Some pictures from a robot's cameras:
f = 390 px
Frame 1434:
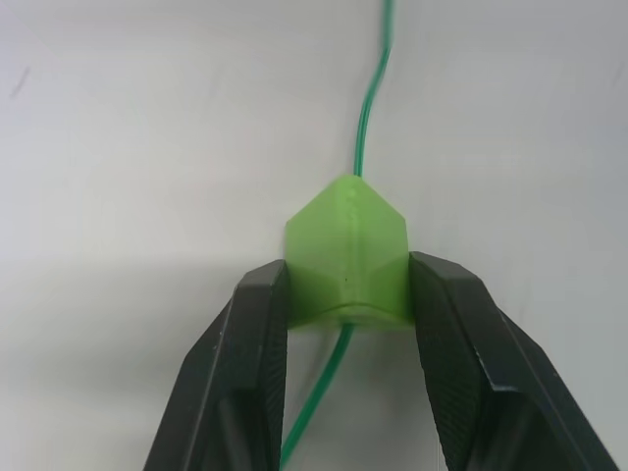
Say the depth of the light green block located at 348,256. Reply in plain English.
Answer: Approximately 85 mm.
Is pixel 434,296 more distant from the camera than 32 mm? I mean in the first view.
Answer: Yes
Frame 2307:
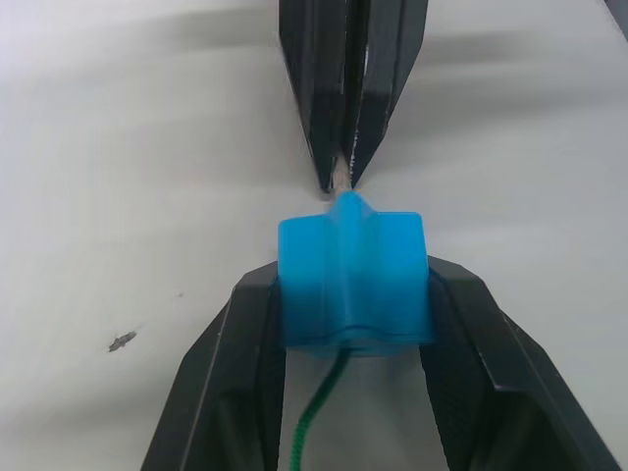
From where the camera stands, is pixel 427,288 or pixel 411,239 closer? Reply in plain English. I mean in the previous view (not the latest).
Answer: Pixel 427,288, by the look of it.
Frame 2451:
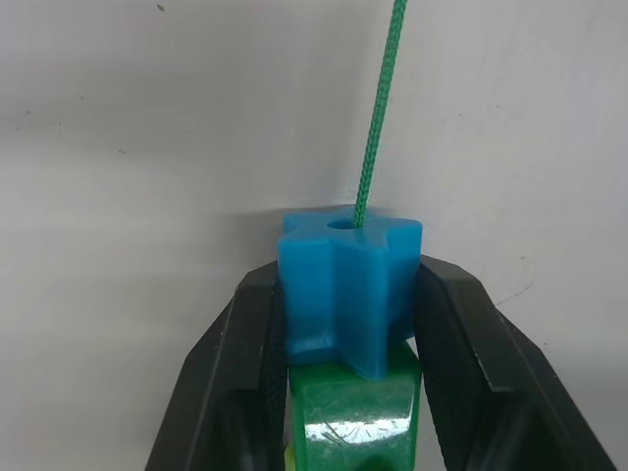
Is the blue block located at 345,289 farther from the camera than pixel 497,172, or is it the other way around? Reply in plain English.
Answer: It would be pixel 497,172.
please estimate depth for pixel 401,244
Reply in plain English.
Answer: Estimated at 80 mm.
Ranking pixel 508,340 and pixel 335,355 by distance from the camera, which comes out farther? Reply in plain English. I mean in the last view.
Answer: My answer is pixel 335,355.
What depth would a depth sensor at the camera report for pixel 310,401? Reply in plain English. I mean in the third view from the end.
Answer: About 93 mm from the camera.
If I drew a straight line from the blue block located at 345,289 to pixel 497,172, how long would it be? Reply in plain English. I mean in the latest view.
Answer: approx 58 mm
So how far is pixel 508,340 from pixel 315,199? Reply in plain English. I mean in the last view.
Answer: Roughly 58 mm.
